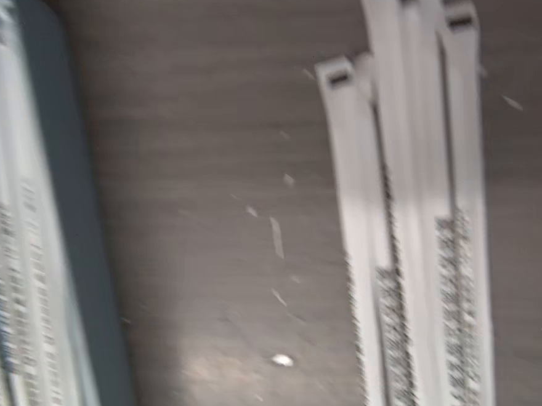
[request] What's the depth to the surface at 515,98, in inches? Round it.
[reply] 7
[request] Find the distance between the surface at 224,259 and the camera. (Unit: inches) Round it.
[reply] 8
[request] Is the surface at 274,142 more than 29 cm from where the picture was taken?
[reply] no
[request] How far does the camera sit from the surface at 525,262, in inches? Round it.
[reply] 7
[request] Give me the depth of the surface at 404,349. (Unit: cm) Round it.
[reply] 18
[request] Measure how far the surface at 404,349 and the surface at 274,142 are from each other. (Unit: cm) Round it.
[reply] 11
